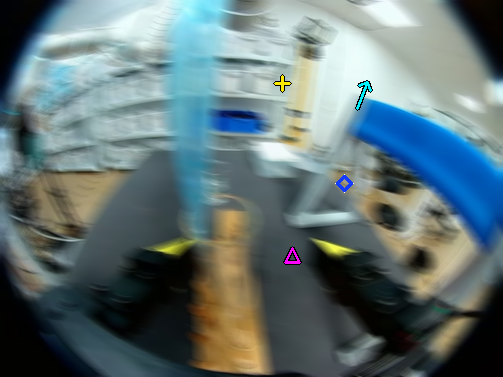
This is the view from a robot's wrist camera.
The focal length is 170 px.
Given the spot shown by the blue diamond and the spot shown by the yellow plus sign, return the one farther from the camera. The spot shown by the blue diamond.
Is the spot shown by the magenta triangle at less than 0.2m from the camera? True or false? false
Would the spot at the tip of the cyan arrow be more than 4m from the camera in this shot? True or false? false
